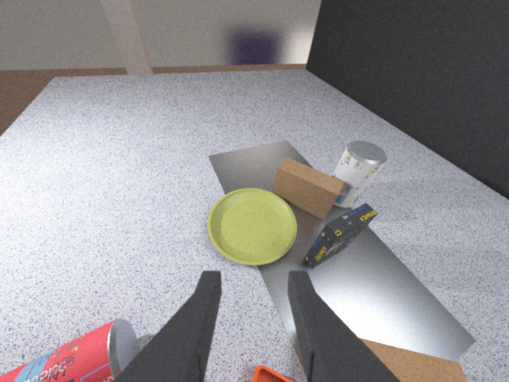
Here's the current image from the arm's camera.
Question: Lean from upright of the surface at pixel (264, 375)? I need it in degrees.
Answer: 90

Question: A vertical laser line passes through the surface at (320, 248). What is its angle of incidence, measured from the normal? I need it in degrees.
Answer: 90

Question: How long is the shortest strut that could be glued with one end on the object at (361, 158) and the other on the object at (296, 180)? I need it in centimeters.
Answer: 1

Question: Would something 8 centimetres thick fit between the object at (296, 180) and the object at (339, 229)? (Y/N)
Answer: N

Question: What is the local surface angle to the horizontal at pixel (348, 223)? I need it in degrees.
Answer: 0

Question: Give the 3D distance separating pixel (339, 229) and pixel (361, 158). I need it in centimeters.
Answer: 14

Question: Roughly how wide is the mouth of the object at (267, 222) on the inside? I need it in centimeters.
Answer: 15

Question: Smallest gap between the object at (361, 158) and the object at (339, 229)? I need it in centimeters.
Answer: 8

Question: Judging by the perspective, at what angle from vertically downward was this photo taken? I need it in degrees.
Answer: 42

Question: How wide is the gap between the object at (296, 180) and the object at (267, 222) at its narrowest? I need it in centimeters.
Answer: 1

